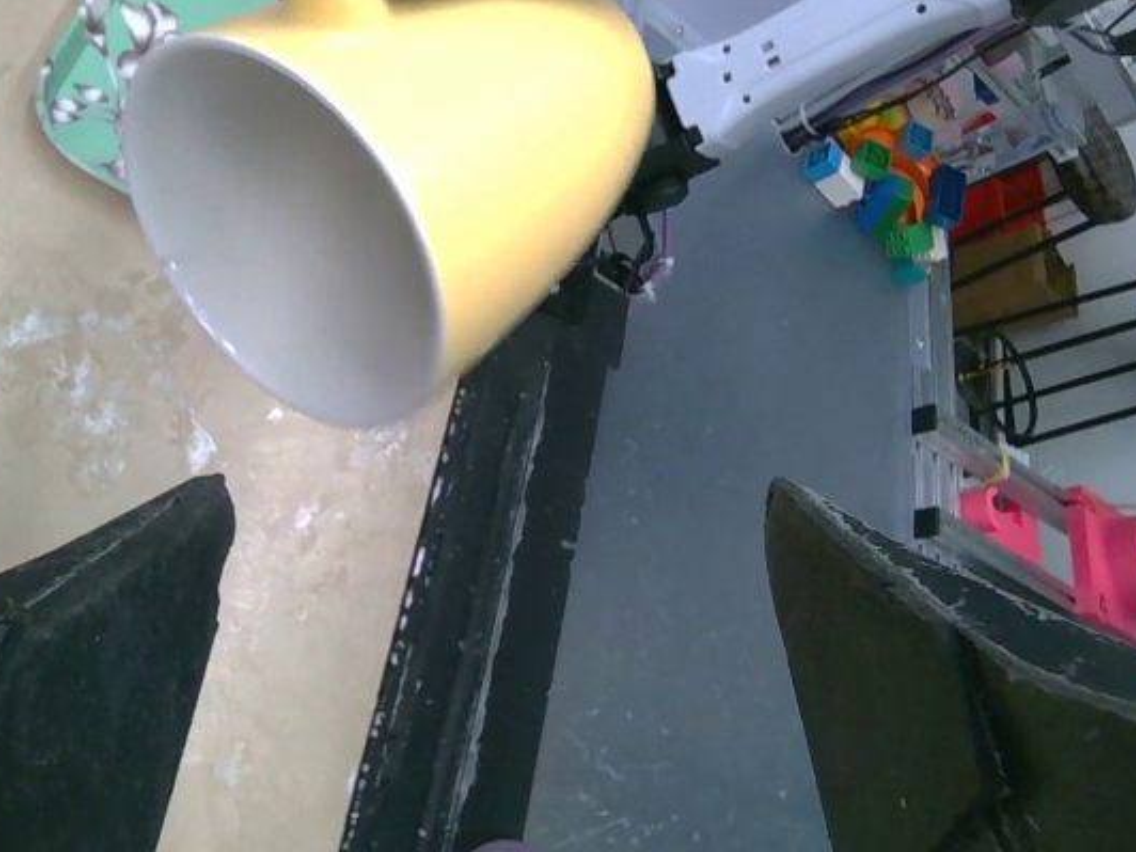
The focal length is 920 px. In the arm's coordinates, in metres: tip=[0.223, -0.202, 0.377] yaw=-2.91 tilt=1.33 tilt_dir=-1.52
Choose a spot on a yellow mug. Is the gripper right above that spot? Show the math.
Yellow mug: pixel (383, 137)
Going straight down, the gripper lands at: (57, 667)
Offset right in the picture ≈ -0.032 m, after correcting for the viewing angle (in raw pixels, the point is right of the landing spot)
Offset up in the picture ≈ 0.048 m
Picture right, in the arm's axes = (cos(yaw), sin(yaw)) = (cos(-2.91), sin(-2.91)) = (-0.973, -0.230)
Picture up, in the arm's axes = (-sin(yaw), cos(yaw)) = (0.230, -0.973)
Move = offset right · picture right + offset up · picture up = -0.032 · (-0.973, -0.230) + 0.048 · (0.230, -0.973) = (0.042, -0.039) m
New position = tip + move = (0.223, -0.202) + (0.042, -0.039) = (0.265, -0.241) m
Distance to move = √(0.042² + (-0.039)²) = 0.057 m
Lined up (within 0.02 m)? 0.057 ≥ 0.02, so no
